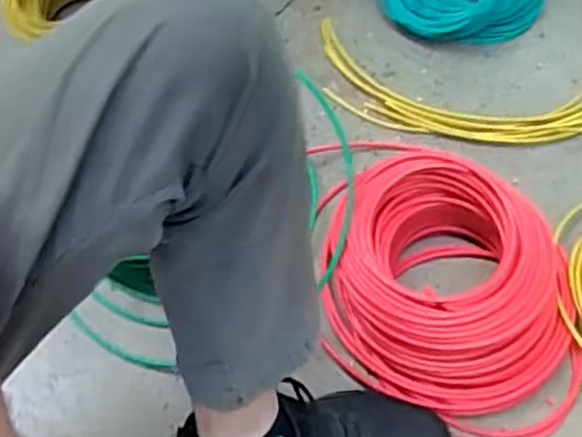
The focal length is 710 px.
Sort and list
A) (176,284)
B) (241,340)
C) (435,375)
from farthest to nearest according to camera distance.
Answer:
1. (435,375)
2. (241,340)
3. (176,284)

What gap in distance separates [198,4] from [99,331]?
0.51 meters

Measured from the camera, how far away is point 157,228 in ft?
1.34

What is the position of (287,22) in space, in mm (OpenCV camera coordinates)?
(-6, -288, 1012)

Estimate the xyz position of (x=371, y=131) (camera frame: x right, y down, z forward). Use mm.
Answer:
(107, -118, 939)

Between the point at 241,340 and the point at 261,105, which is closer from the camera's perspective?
the point at 261,105

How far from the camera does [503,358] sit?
2.414ft

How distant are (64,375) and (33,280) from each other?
41.0 cm

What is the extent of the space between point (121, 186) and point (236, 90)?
8.1 cm

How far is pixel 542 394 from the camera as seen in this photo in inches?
30.33

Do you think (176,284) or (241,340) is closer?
(176,284)

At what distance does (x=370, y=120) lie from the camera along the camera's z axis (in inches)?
37.10

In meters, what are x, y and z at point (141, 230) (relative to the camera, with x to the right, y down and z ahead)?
(-0.084, 0.006, 0.401)

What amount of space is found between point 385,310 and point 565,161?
372 mm

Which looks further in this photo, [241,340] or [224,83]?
[241,340]

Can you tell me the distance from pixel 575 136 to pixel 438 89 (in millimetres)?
191

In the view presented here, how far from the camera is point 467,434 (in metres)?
0.75

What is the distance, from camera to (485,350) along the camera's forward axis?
2.390 feet

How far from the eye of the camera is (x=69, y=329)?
78.2cm

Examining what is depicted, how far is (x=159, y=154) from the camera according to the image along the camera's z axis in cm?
38.2

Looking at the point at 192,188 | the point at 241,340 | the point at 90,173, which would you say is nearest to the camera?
the point at 90,173

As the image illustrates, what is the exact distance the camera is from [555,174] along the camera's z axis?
925mm

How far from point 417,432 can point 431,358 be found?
72 millimetres
